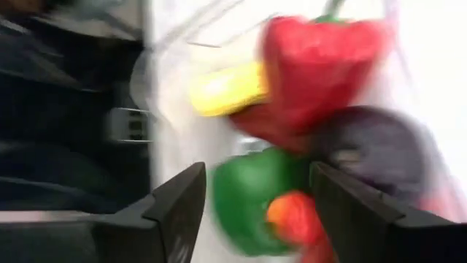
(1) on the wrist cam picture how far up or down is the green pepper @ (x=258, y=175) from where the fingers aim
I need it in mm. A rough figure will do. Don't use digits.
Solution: Down: twenty-five millimetres
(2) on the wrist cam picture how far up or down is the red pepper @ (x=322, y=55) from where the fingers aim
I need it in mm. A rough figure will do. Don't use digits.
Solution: Up: fifty millimetres
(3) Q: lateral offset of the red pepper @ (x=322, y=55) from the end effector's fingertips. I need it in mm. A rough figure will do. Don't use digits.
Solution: Right: thirty-four millimetres
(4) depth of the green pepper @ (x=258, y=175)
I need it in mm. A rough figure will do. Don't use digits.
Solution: One hundred fifty-seven millimetres
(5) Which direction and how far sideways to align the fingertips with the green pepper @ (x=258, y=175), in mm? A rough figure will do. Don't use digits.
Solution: Right: five millimetres
